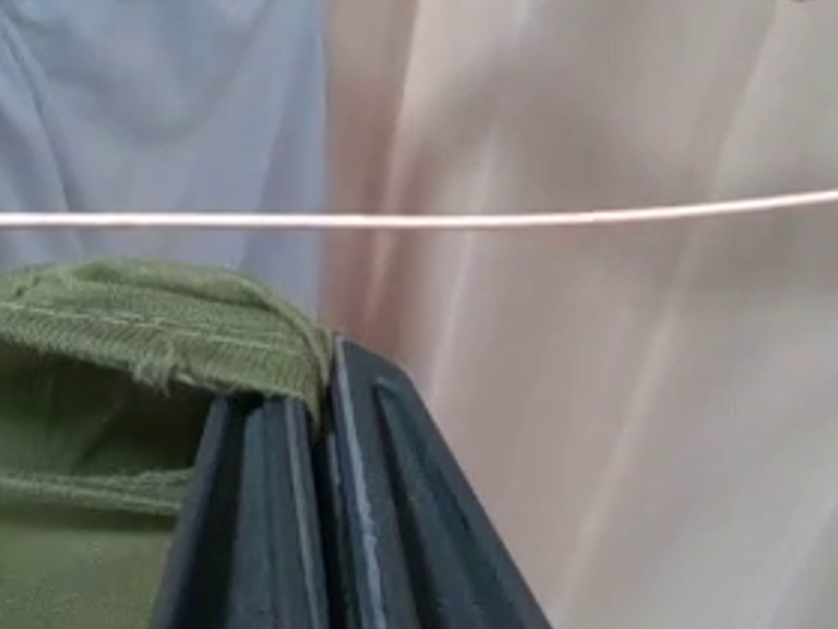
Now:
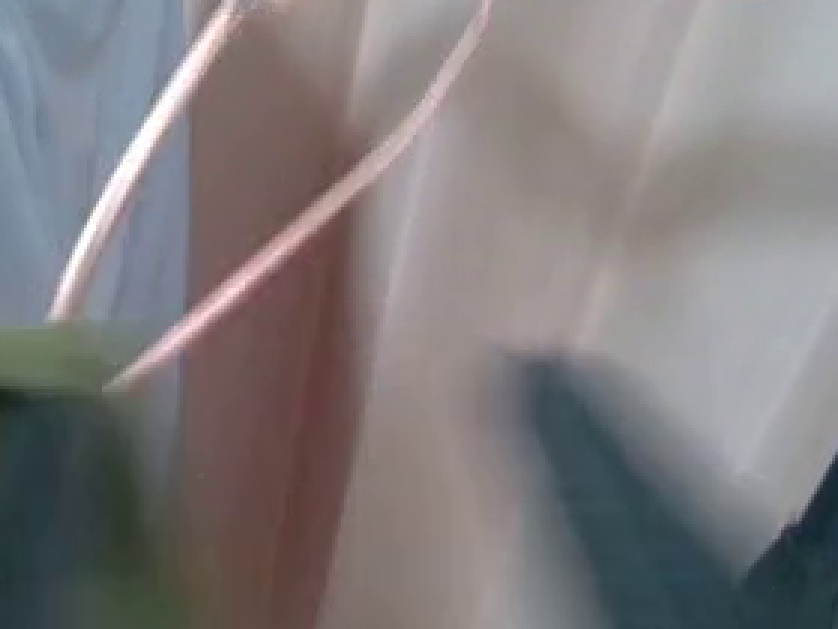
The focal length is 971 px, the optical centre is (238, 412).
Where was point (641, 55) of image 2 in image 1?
[703, 105]
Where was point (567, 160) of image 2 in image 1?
[625, 215]
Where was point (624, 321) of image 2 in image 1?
[692, 380]
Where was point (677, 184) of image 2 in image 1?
[746, 237]
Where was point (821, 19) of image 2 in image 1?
out of view
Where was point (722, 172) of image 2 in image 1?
[795, 224]
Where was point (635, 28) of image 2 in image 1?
[696, 77]
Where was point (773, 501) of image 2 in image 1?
out of view
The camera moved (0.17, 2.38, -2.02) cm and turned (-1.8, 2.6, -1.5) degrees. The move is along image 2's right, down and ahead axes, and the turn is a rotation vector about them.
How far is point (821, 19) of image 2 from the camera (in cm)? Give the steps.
In image 1: out of view, so can't triangulate
Depth by eye: about 42.5 cm
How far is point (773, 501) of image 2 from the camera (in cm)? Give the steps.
In image 1: out of view, so can't triangulate
Depth by eye: about 53.3 cm
